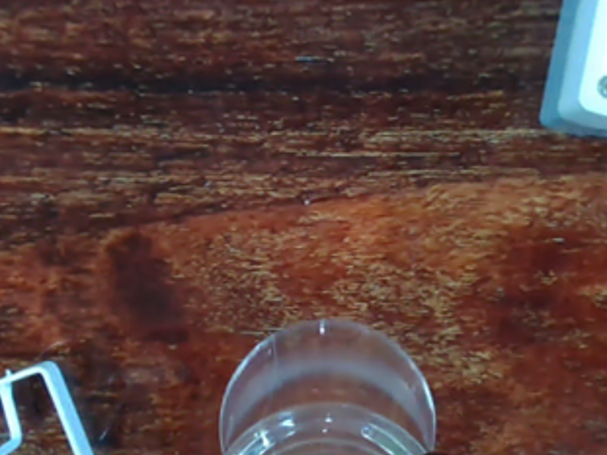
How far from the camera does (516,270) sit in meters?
0.390

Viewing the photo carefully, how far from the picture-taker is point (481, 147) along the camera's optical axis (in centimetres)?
38.9

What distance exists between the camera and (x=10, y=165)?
0.402m

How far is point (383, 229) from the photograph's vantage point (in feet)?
1.288

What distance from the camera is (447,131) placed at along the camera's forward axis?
1.278 feet

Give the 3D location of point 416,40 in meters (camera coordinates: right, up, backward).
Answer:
(0.050, 0.083, -0.389)

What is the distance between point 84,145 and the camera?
0.400m

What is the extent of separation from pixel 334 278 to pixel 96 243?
10.9 cm

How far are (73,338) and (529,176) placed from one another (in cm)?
21.8

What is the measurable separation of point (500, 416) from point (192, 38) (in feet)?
0.715

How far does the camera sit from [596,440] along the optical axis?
0.389 m

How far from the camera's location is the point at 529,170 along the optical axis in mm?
388

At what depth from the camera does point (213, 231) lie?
397mm

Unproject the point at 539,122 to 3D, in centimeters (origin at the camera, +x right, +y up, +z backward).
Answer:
(10.4, 4.6, -38.7)

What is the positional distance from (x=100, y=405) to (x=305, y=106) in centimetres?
16.4

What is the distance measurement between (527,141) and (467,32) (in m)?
0.055

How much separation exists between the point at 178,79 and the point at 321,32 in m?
0.067

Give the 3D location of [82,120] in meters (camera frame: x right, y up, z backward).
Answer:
(-0.099, 0.048, -0.399)
